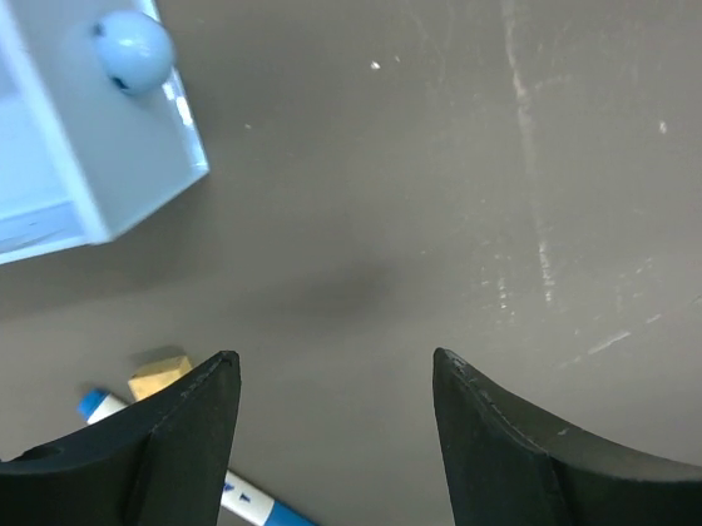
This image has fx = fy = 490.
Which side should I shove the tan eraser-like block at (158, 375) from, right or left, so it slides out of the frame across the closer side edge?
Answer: right
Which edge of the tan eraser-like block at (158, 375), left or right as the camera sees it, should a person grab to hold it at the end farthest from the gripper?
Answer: left
